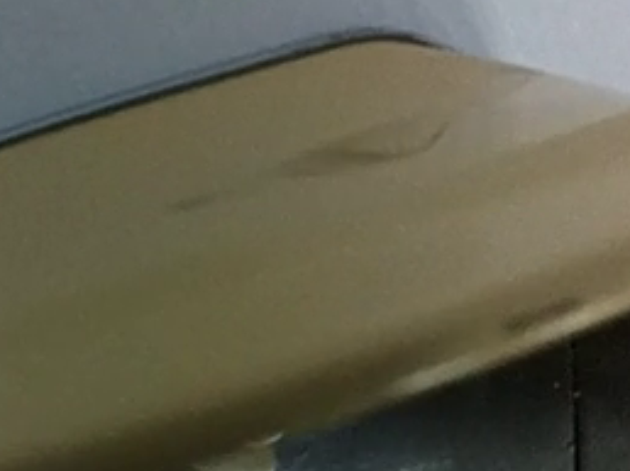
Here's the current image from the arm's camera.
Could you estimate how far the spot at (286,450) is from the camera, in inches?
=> 3.5 inches
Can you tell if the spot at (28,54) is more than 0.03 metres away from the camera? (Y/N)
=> Y
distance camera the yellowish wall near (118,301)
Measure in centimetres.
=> 3.6 centimetres
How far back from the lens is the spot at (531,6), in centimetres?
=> 8.7 centimetres
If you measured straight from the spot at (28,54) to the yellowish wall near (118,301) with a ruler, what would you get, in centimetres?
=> 4.5 centimetres
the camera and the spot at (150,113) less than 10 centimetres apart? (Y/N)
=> Y
